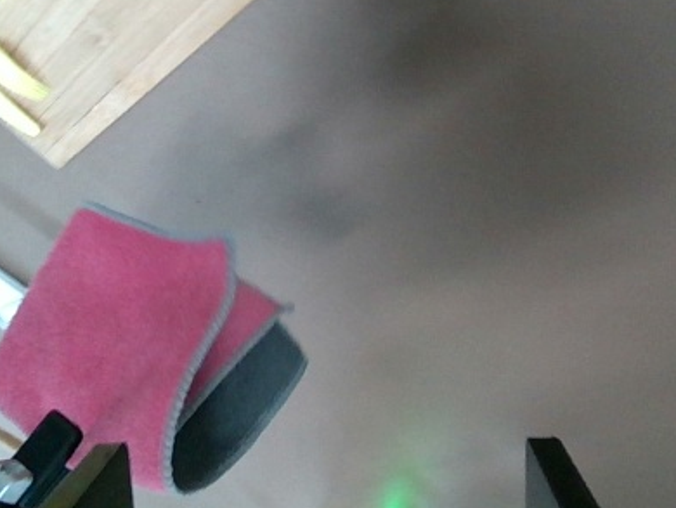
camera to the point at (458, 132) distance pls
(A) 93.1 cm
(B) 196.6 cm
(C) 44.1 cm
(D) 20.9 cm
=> C
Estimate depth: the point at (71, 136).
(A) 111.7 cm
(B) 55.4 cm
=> B
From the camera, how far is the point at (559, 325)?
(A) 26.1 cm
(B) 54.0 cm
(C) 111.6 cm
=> B
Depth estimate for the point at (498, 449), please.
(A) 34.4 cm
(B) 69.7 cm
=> B
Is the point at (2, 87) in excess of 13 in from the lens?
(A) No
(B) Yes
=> B
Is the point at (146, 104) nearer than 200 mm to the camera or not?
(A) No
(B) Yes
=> A
